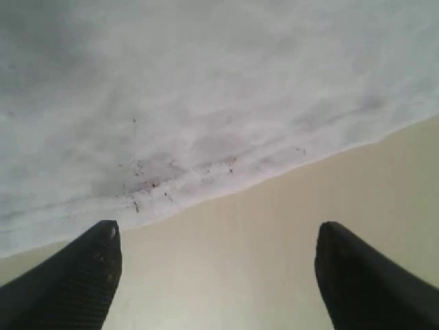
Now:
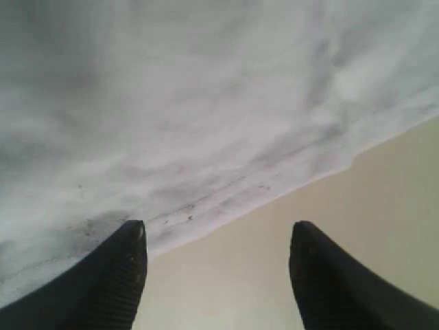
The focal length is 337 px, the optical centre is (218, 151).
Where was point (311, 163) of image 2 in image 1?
[347, 132]
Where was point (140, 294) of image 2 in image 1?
on the gripper
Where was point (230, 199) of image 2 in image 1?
[268, 157]
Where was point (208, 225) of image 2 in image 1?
[245, 180]
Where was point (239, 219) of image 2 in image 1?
[274, 178]
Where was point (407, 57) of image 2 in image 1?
out of view
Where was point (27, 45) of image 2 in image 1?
out of view
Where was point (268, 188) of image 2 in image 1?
[305, 151]
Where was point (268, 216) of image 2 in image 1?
[300, 178]
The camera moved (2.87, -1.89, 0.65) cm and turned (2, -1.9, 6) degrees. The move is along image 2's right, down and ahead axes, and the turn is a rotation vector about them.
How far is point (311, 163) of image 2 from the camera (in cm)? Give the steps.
In image 1: (347, 132)
Lens distortion: small
With the camera's turn undone = (347, 132) rotated by (-2, 1.9, -6) degrees = (358, 129)
Parallax in x = 358 - 311 = 47 px
Pixels from centre = 358 - 218 = 140 px
Depth = (focal length · move right - pixels from centre · move ahead) / parallax = (337 · 2.87 - 140 · 0.65) / 47 = (967.19 - 91) / 47 = 876.19 / 47 = 18.6 cm
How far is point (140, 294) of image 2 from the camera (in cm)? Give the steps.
In image 1: it moves with the camera, so can't triangulate
Depth by eye ≈ 11.2 cm
